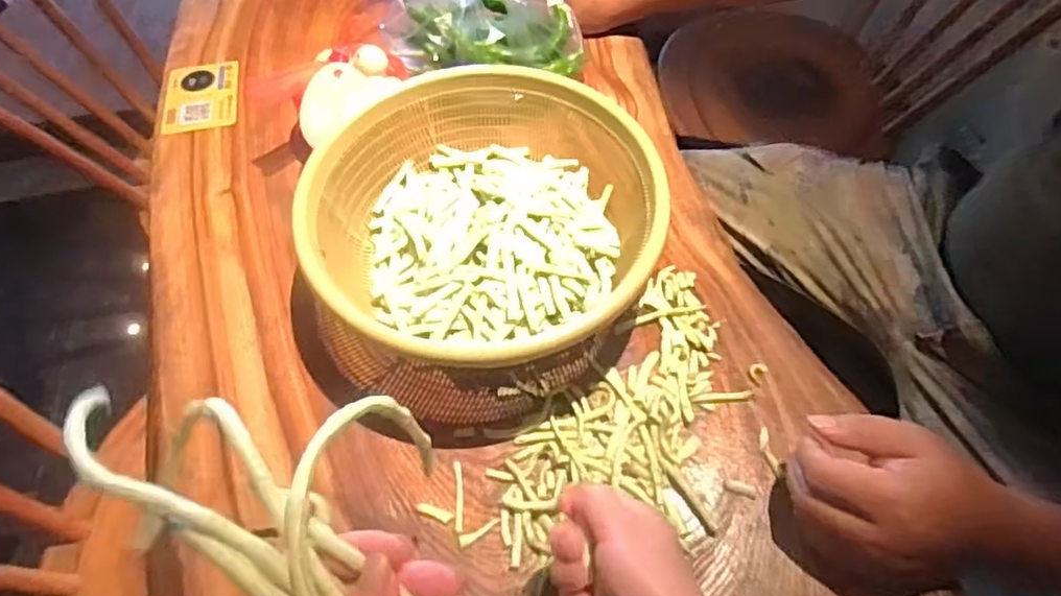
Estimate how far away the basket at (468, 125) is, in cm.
62.0
